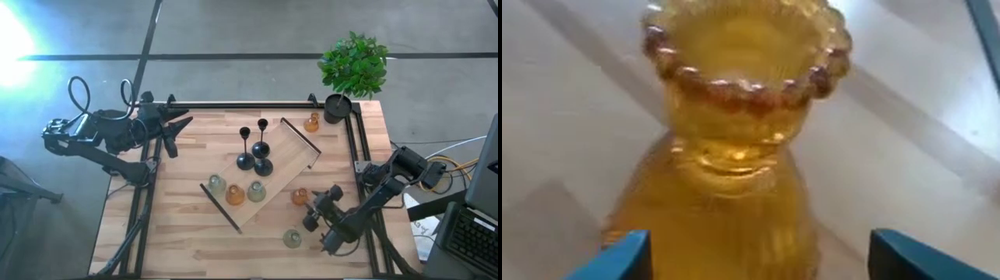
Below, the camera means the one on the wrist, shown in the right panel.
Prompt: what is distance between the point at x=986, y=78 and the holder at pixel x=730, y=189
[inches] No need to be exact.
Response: 7 inches

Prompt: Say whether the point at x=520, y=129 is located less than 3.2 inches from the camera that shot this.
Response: no

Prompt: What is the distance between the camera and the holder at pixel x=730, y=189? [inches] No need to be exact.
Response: 5 inches

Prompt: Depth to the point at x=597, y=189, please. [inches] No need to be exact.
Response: 7 inches

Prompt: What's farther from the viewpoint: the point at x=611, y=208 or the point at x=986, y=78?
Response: the point at x=986, y=78

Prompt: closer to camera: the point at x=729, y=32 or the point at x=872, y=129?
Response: the point at x=729, y=32

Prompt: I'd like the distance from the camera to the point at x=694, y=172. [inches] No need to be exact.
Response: 5 inches

